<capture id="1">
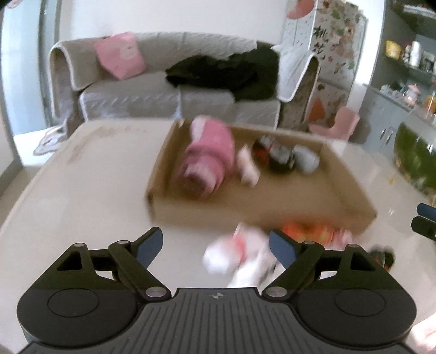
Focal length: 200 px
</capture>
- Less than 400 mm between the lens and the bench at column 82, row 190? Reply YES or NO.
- YES
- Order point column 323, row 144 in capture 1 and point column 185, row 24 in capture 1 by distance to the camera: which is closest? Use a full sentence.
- It looks like point column 323, row 144 in capture 1 is nearer.
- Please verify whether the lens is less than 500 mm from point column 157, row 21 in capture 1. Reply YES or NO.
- NO
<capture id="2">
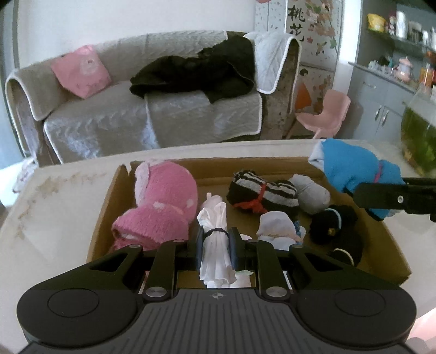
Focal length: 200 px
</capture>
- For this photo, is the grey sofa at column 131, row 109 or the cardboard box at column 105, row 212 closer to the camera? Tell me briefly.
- Should be the cardboard box.
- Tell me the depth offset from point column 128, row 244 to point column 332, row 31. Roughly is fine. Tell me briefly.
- Depth difference is 774 mm.
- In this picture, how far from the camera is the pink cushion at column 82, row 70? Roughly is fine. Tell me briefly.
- Close to 919 mm.
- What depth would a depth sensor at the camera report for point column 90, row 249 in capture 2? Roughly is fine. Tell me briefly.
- Roughly 156 mm from the viewpoint.
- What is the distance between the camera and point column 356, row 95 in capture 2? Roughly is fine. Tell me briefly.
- 1043 mm.
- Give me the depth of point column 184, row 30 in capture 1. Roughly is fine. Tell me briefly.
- It's about 1283 mm away.
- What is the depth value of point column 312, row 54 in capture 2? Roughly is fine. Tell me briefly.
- The depth is 1044 mm.
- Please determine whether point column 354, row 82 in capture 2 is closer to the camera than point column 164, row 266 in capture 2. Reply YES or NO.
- NO
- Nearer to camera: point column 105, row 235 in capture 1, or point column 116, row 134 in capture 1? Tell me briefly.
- Point column 105, row 235 in capture 1 sits closer.
